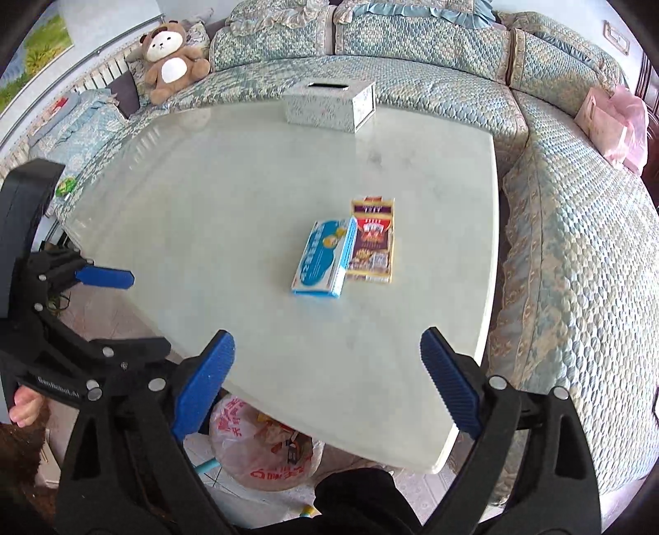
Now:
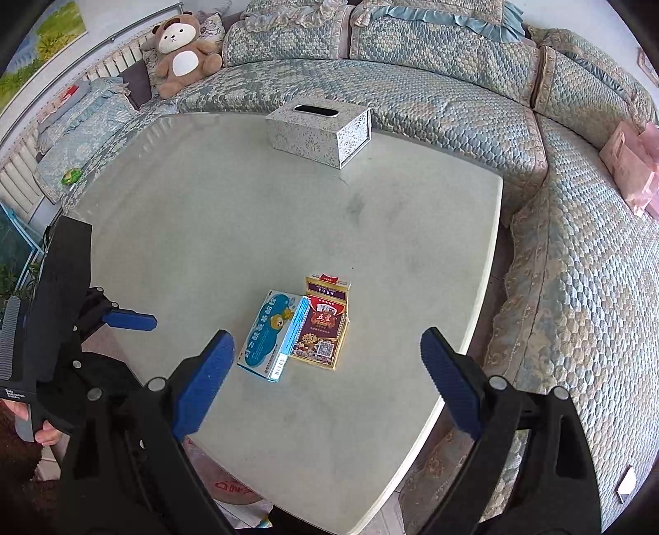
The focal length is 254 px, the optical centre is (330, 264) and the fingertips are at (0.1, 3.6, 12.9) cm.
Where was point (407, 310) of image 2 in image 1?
[440, 228]
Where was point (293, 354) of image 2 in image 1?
[350, 269]
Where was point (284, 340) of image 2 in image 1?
[342, 254]
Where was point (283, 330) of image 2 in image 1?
[339, 246]
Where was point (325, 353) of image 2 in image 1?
[381, 263]
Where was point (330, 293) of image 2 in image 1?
[376, 210]
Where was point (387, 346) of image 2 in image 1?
[431, 259]
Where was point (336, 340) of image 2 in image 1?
[388, 251]
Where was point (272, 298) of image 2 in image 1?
[319, 227]
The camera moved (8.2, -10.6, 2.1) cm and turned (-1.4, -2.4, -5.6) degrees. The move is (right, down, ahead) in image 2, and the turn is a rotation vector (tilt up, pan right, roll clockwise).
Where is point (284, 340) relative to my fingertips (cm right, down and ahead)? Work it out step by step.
In image 1: (342, 254)
Lens distortion: small
Without the rotation = (342, 254) rotated by (1.4, 2.4, 5.6) degrees = (354, 249)
Disparity in y = 249 - 340 = -91 px
Pixels from centre = 249 - 264 = -15 px
Depth = (focal length * move down - pixels from centre * move ahead) / disparity = (254 * (-10.6) - (-15) * 2.1) / (-91) = (-2692.4 - (-31.5)) / (-91) = -2660.9 / (-91) = 29.2 cm
Right of the camera: about -5.5 cm
Down from the camera: about 9.1 cm
From the fingertips = (right, down, depth) - fingertips = (-5.5, 9.1, 29.2) - (0.1, 3.6, 12.9) = (-5.6, 5.5, 16.3) cm
Would closing now pinch that exact spot? no
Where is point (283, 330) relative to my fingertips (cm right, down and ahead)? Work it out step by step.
In image 1: (339, 246)
Lens distortion: small
Without the rotation = (339, 246) rotated by (1.4, 2.4, 5.6) degrees = (352, 241)
Disparity in y = 241 - 330 = -89 px
Pixels from centre = 241 - 264 = -23 px
Depth = (focal length * move down - pixels from centre * move ahead) / disparity = (254 * (-10.6) - (-23) * 2.1) / (-89) = (-2692.4 - (-48.3)) / (-89) = -2644.1 / (-89) = 29.7 cm
Right of the camera: about -5.7 cm
Down from the camera: about 8.1 cm
From the fingertips = (right, down, depth) - fingertips = (-5.7, 8.1, 29.7) - (0.1, 3.6, 12.9) = (-5.8, 4.5, 16.8) cm
Would closing now pinch that exact spot? no
